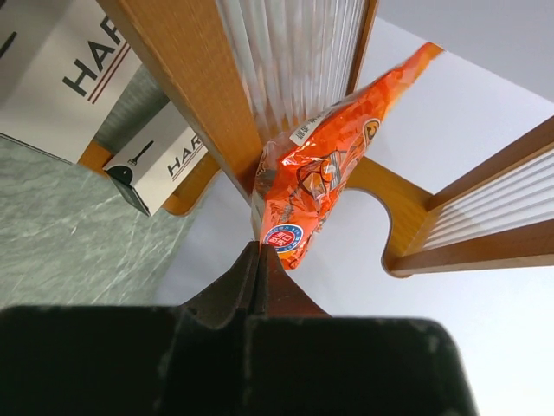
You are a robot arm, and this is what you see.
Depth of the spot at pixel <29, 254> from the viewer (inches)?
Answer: Roughly 11.3 in
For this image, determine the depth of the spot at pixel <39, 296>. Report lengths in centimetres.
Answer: Roughly 32.7 cm
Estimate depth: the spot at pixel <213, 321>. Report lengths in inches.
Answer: Roughly 2.6 in
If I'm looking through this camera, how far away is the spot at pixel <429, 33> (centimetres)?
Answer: Roughly 51.4 cm
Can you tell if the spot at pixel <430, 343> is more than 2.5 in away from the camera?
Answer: No
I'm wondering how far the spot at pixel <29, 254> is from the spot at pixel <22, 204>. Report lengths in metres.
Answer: Roughly 0.057 m
